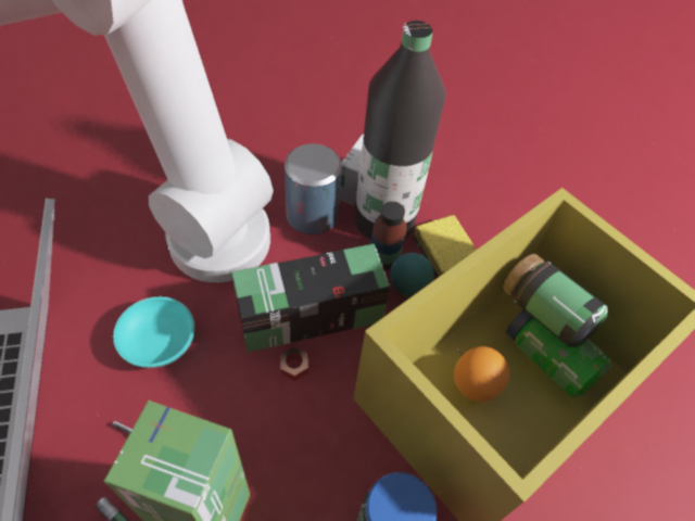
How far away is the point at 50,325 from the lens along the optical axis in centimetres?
75.1

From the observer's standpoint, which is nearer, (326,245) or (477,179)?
(326,245)

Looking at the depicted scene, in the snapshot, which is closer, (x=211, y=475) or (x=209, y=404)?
(x=211, y=475)

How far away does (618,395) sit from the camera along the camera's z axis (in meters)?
0.56

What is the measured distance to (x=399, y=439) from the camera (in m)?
0.67

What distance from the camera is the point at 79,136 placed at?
0.93 metres

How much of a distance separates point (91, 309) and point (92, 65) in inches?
18.97

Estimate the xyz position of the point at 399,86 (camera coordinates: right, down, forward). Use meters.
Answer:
(0.055, -0.186, 0.649)

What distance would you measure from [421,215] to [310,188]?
0.643ft

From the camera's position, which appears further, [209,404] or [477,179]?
[477,179]

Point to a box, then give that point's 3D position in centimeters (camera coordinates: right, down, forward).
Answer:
(311,296), at (-4.2, 4.2, 69.5)

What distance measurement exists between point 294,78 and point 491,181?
379mm

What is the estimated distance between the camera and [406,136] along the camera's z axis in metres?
0.68

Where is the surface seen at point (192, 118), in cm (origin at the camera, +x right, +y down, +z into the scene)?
(-16.1, -14.7, 63.3)

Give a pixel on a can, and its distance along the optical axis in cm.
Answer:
[312, 188], 76.8 cm

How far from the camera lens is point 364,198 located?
2.627 ft

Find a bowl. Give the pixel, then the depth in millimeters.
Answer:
(154, 332), 749 millimeters

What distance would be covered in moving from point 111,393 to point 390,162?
423 mm

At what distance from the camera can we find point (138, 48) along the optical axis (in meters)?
0.56

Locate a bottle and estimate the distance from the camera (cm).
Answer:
(389, 233), 76.3 cm

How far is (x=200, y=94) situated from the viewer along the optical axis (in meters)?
0.63
